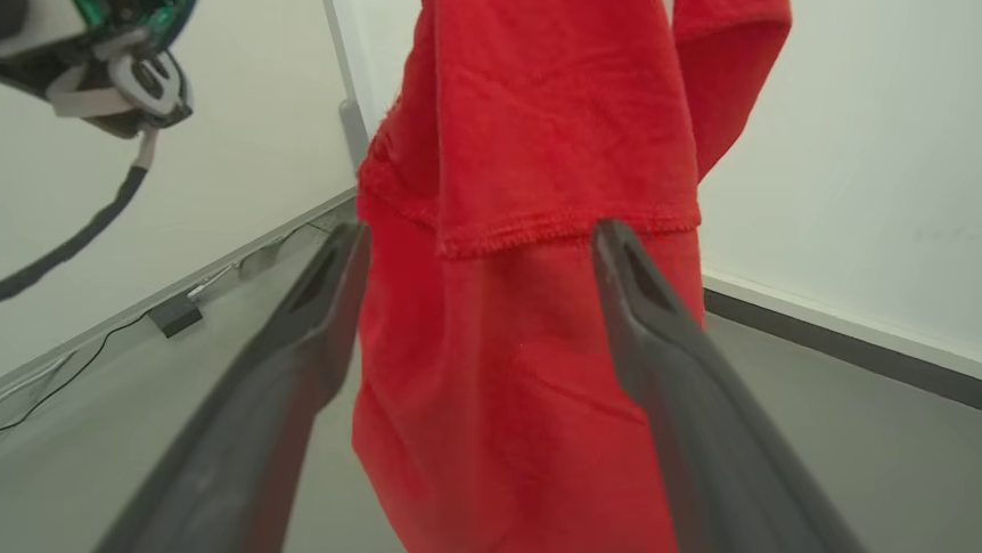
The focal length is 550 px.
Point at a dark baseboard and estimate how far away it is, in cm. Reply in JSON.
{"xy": [903, 372], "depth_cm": 61.7}
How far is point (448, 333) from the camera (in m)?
0.122
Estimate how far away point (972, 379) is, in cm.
56.6
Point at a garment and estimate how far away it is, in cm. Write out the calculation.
Location: (605, 22)
Opposite edges: (376, 137), (696, 198)
Size in pixels = sqrt((696 - 376)^2 + (198 - 137)^2) = 326 px
Real size ≈ 8.2 cm
Distance = focal length * real size / size in pixels = 550 * 8.2 / 326 = 13.8 cm
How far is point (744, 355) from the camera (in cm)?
69.5
